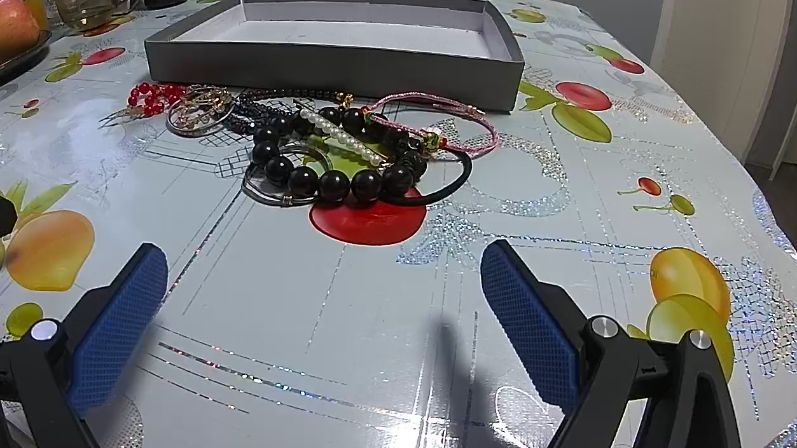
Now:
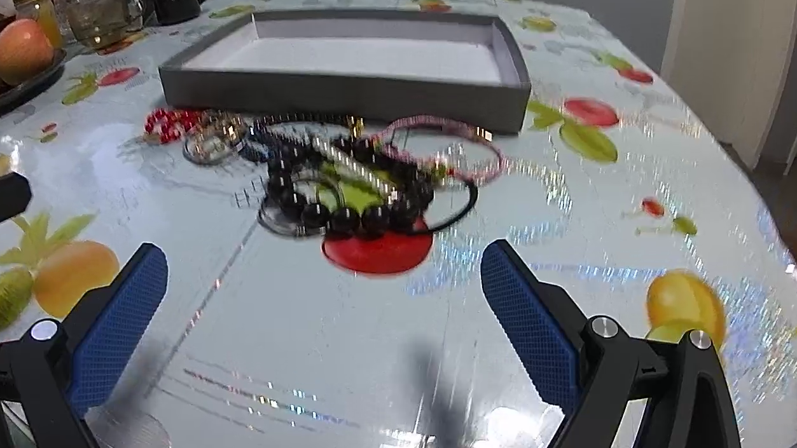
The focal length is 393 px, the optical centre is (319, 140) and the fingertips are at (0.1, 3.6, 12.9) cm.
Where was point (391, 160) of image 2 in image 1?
[382, 129]
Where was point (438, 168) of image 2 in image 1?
[430, 137]
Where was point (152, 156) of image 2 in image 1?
[134, 128]
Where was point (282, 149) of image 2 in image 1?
[268, 120]
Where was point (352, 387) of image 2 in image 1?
[343, 363]
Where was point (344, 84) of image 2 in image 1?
[333, 57]
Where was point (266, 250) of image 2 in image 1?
[251, 218]
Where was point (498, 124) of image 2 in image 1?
[490, 103]
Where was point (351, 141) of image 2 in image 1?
[340, 111]
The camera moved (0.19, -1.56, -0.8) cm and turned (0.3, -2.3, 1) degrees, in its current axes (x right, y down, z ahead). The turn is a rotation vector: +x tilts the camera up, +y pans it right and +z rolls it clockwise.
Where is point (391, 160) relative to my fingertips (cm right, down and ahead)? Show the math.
Match in image 1: (382, 129)
Lens distortion: small
Without the rotation = (382, 129) rotated by (-0.3, 2.3, -1) degrees = (398, 130)
Parallax in y = 130 - 160 = -30 px
Pixels from centre = 130 - 140 = -10 px
Depth = (focal length * move down - pixels from centre * move ahead) / parallax = (393 * (-1.56) - (-10) * (-0.8)) / (-30) = (-613.08 - 8) / (-30) = -621.08 / (-30) = 20.7 cm
Right of the camera = (x - centre x) * depth / focal length = (391 - 319) * 20.7 / 393 = 3.8 cm
Down from the camera = (y - centre y) * depth / focal length = (160 - 140) * 20.7 / 393 = 1.1 cm
Offset = (right, down, depth) - fingertips = (3.8, 1.1, 20.7) - (0.1, 3.6, 12.9) = (3.7, -2.5, 7.8) cm
Between the fingers? no
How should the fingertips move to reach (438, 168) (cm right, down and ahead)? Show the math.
Match in image 1: (430, 137)
Lens distortion: small
Without the rotation = (430, 137) rotated by (-0.3, 2.3, -1) degrees = (447, 137)
Parallax in y = 137 - 168 = -31 px
Pixels from centre = 137 - 140 = -3 px
Depth = (focal length * move down - pixels from centre * move ahead) / parallax = (393 * (-1.56) - (-3) * (-0.8)) / (-31) = (-613.08 - 2.4) / (-31) = -615.48 / (-31) = 19.9 cm
Right of the camera ~ 6.2 cm
Down from the camera ~ 1.4 cm
Offset = (right, down, depth) - fingertips = (6.2, 1.4, 19.9) - (0.1, 3.6, 12.9) = (6.1, -2.2, 7.0) cm
Between the fingers? no
